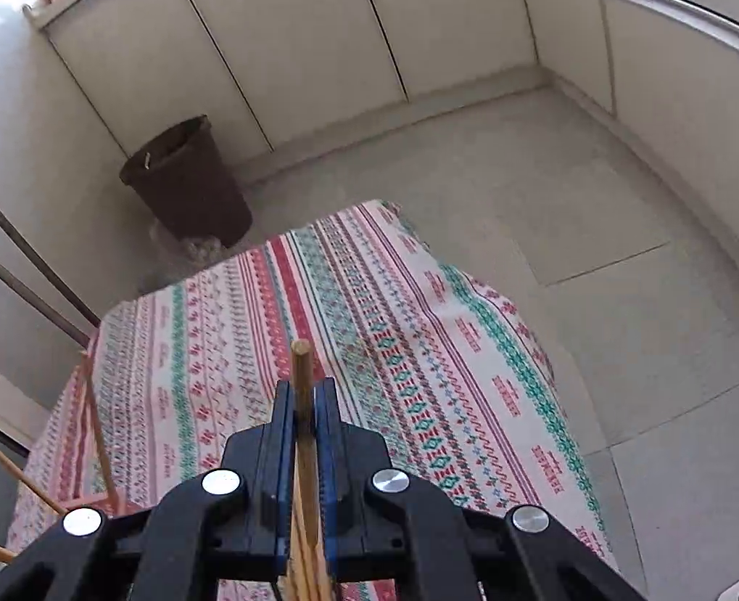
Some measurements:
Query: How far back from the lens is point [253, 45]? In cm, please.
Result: Estimated at 95.4 cm.
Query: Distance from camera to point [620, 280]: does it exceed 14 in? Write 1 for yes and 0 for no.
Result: 1
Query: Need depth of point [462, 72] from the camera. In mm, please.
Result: The depth is 1080 mm.
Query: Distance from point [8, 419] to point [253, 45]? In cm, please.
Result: roughly 97.6 cm
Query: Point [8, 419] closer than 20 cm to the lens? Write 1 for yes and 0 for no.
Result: 0
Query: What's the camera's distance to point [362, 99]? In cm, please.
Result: I'd say 110.9 cm.
